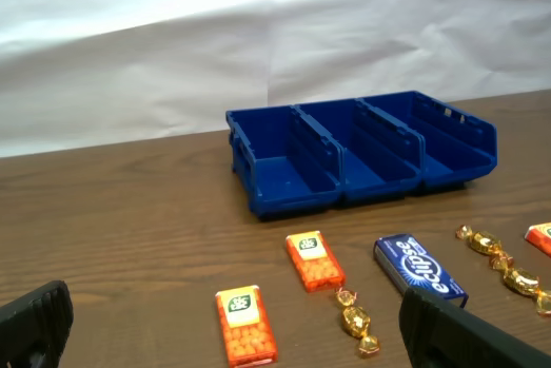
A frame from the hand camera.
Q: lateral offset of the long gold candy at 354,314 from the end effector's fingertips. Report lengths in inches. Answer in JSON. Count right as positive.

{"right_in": 3.6}

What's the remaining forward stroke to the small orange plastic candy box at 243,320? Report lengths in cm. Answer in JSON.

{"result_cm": 12.3}

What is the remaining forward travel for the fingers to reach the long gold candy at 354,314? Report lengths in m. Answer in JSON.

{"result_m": 0.131}

